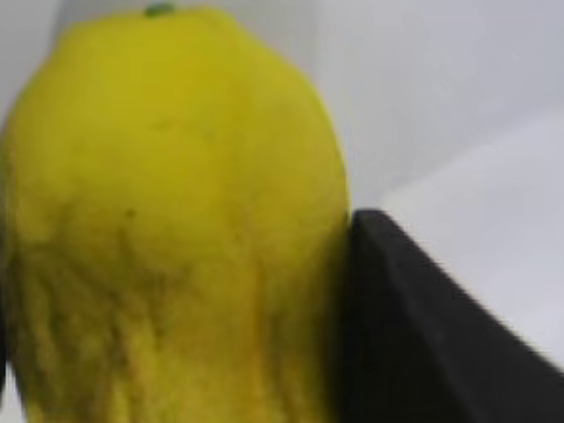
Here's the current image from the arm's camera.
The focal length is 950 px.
Can you tell how far the lemon near 174,277 is from the camera?
a) 21.1 cm
b) 40.9 cm
c) 10.9 cm
Answer:
c)
From this vantage point, how far off is pixel 396,369?
a) 37.6 cm
b) 19.1 cm
c) 9.7 cm
Answer:
c)
Who's closer to the camera, pixel 286,130 or pixel 535,169?
a) pixel 535,169
b) pixel 286,130
Answer:
b)
how far away is pixel 460,304 from the camera in this shot
a) 9.8 cm
b) 102.1 cm
c) 21.4 cm
d) 46.7 cm
Answer:
a)
Depth of pixel 300,143 from the viewer?
a) 40.9 cm
b) 22.1 cm
c) 12.0 cm
d) 75.4 cm
Answer:
c)
Camera-to-pixel 85,101 range?
a) 18.4 cm
b) 11.4 cm
Answer:
b)
